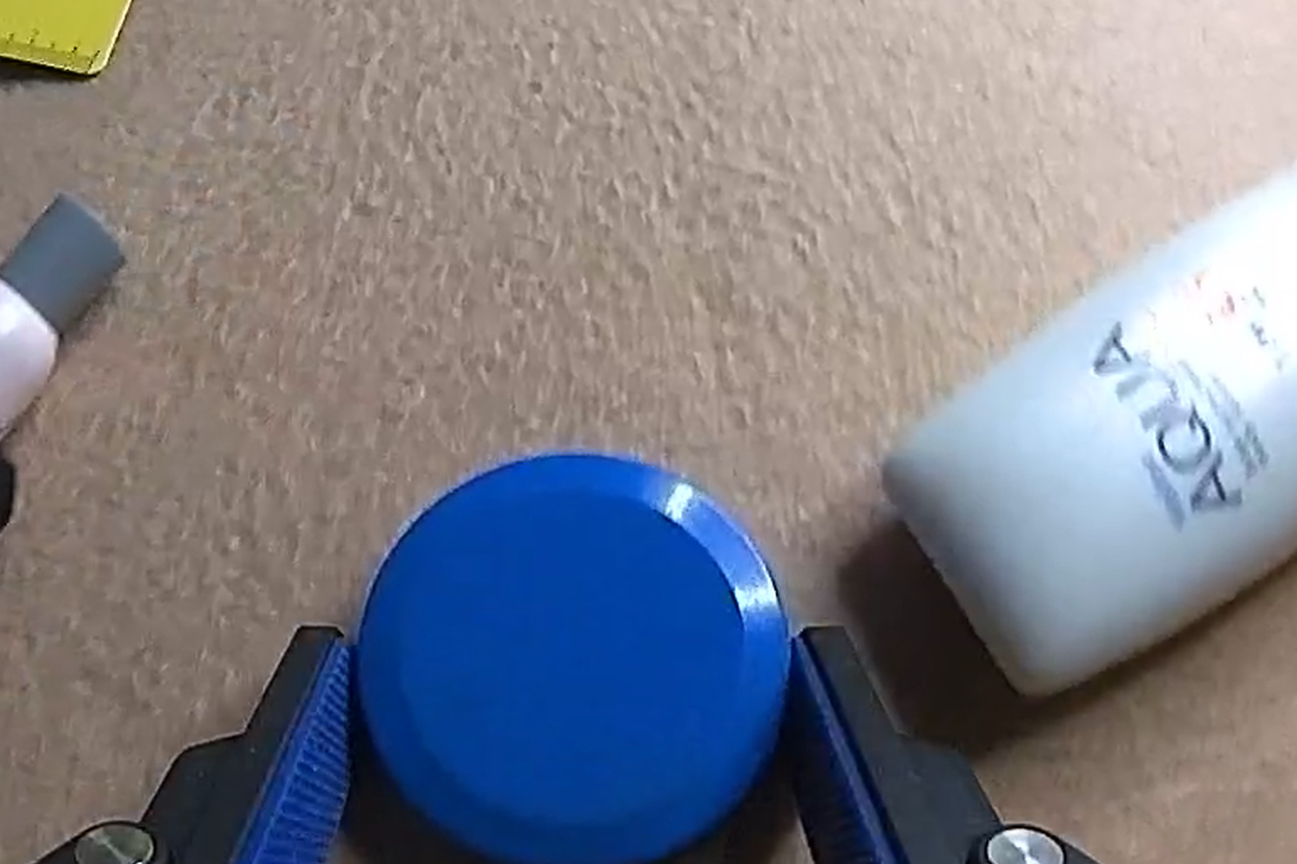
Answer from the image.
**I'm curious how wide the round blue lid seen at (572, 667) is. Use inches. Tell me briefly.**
I'd put it at 1.9 in.

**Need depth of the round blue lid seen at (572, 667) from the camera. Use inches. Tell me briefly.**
The round blue lid seen at (572, 667) sits about 4.2 in away.

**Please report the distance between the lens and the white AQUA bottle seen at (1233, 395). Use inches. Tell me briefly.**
The depth is 4.3 in.

